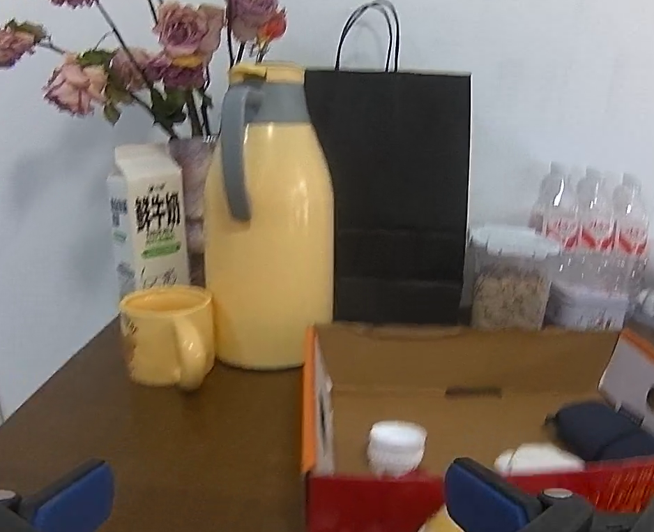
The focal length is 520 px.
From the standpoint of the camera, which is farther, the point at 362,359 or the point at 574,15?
the point at 574,15

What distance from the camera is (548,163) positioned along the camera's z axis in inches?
28.67

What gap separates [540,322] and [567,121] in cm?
31.3

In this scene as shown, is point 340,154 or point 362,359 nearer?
point 362,359

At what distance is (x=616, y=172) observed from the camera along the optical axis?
0.72 metres

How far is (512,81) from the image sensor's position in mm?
702

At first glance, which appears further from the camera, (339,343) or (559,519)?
(339,343)

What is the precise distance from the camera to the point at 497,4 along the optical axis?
0.68 meters

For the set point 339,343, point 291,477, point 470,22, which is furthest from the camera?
point 470,22

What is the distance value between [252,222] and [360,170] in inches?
7.72

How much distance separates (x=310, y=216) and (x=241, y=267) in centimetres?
8.5

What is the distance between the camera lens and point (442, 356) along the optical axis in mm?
480

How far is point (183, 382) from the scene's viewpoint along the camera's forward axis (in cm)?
45.7

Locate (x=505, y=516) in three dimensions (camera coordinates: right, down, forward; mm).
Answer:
(41, 53, 100)

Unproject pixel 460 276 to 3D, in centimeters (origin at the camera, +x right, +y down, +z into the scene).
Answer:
(17.0, 1.0, 64.9)

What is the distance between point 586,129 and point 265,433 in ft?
2.12

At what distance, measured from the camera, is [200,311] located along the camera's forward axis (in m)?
0.49

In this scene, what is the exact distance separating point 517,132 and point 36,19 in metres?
0.78

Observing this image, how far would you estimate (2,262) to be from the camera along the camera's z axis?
0.79 meters

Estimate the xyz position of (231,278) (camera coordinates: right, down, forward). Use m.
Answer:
(-0.095, 0.012, 0.517)

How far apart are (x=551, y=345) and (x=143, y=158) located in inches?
19.61

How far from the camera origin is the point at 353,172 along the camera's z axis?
2.099 ft

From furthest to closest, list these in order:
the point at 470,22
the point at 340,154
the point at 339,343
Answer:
the point at 470,22 → the point at 340,154 → the point at 339,343
